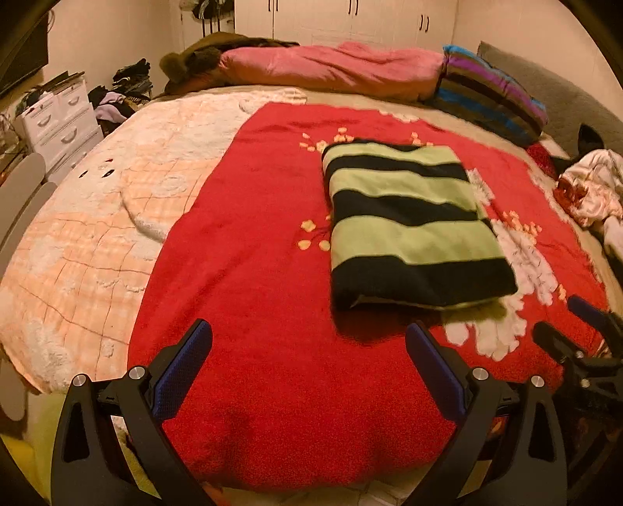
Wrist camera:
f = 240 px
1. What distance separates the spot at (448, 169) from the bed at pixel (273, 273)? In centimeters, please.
25.2 centimeters
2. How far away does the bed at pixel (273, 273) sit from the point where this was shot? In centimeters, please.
22.1 centimeters
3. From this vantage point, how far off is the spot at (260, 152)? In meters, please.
0.371 meters
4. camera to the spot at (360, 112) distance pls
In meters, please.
0.508 meters
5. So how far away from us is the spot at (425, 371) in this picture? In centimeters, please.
8.7 centimeters
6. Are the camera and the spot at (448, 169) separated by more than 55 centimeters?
no
